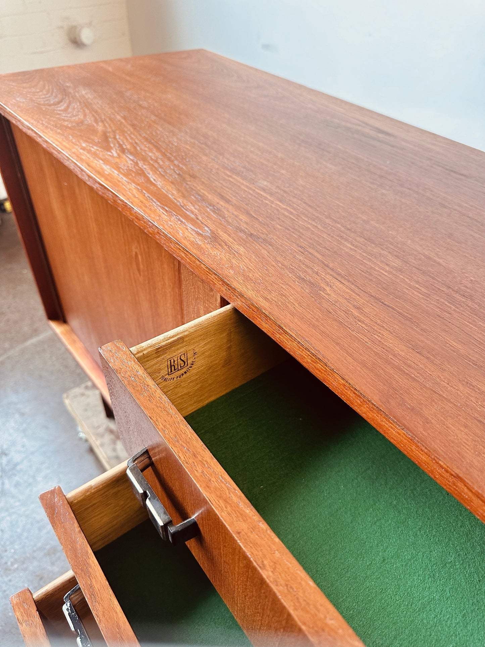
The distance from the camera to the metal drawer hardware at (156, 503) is 618 mm.
